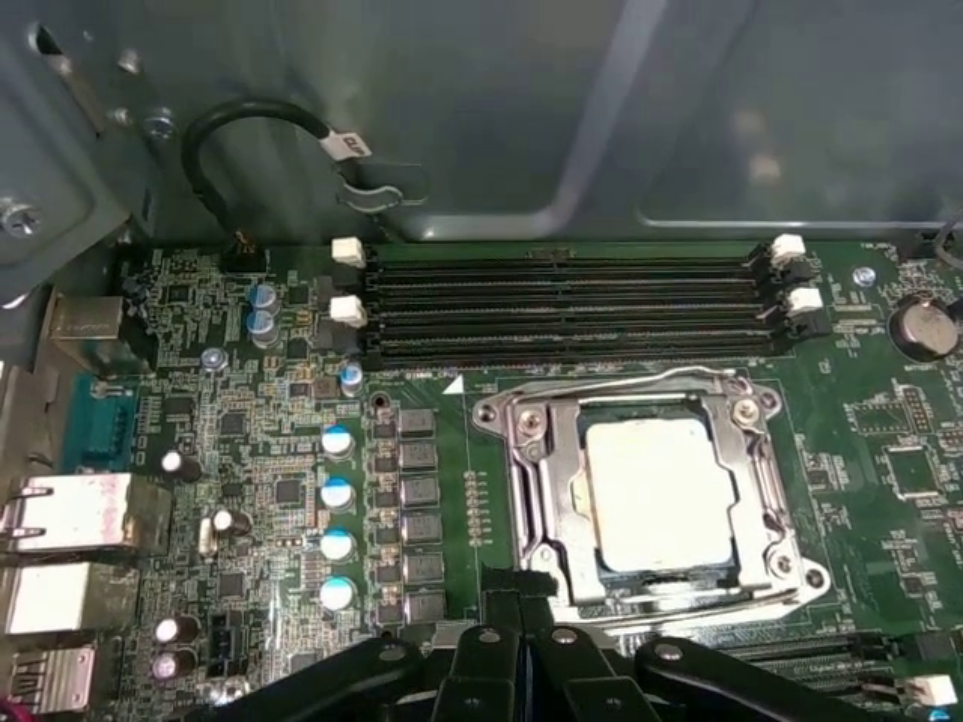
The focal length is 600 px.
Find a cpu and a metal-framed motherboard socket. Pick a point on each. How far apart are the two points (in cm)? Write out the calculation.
Cpu: at (659, 492), depth ≈ 17.6 cm
Metal-framed motherboard socket: at (530, 453), depth ≈ 18.1 cm
Gap in the image plane ≈ 3.9 cm
Depth gap = 18.1 - 17.6 = 0.5 cm
Straight-line distance = sqrt(gap in the image plane^2 + depth gap^2) = sqrt(3.9^2 + 0.5^2) = 3.9 cm
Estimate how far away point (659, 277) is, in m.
0.21
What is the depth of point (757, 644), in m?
0.17
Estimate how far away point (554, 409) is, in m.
0.18
